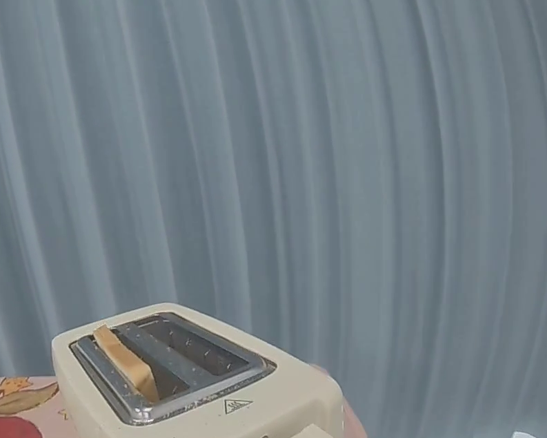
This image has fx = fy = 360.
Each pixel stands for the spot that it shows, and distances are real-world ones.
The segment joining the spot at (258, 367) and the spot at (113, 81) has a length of 93.2 cm.
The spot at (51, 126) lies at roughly 89.2 cm from the camera.
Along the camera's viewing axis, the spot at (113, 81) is 90.3 cm out.
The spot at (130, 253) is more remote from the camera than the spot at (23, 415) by 59.7 cm.
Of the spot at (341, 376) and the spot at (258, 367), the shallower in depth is the spot at (258, 367).
